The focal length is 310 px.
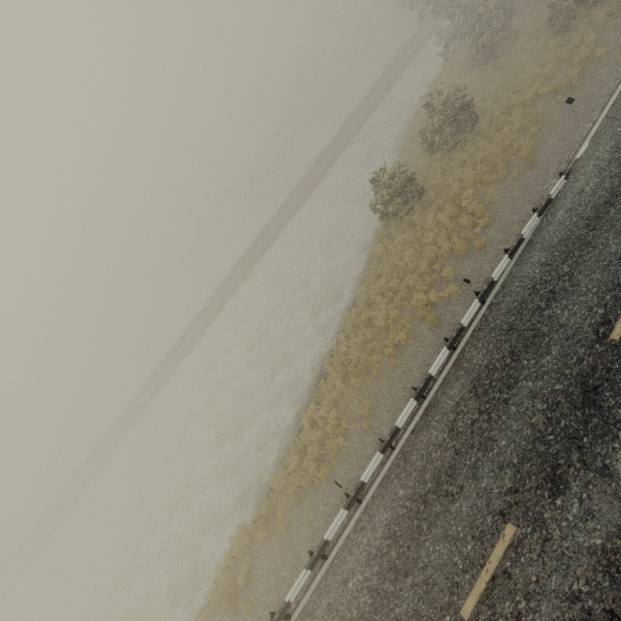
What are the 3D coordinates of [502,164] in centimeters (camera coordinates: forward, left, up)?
(1433, -884, 674)

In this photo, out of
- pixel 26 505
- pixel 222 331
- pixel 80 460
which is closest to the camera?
pixel 222 331

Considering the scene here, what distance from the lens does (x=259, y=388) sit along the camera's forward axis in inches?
795

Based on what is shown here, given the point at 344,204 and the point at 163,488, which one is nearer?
the point at 163,488

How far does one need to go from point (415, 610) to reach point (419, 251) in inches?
533

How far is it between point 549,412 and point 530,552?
10.3ft

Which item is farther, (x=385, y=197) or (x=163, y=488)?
(x=163, y=488)

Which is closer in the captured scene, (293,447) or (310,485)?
(310,485)

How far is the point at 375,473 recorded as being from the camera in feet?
34.3

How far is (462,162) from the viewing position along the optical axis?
57.6ft

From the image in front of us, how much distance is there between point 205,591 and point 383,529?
9.76 metres

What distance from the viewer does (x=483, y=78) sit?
2098 cm

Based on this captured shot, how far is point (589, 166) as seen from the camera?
442 inches

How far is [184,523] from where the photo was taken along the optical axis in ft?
57.9

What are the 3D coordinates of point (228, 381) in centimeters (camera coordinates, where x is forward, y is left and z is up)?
(2425, 640, -557)

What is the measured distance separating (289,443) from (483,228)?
42.9 feet

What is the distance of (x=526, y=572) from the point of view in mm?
6520

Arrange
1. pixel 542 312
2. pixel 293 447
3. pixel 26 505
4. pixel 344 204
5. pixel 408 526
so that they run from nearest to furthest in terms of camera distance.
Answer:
1. pixel 408 526
2. pixel 542 312
3. pixel 293 447
4. pixel 344 204
5. pixel 26 505

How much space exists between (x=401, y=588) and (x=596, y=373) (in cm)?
728

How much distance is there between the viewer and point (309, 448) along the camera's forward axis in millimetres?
12742

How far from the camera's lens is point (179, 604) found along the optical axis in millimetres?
14133

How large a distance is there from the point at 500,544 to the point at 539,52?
83.3 feet
